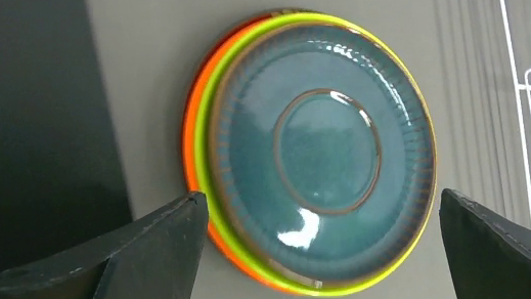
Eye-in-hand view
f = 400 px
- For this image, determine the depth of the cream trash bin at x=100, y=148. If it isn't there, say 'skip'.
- skip
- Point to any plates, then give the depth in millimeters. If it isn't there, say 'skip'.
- x=324, y=148, 221 millimetres
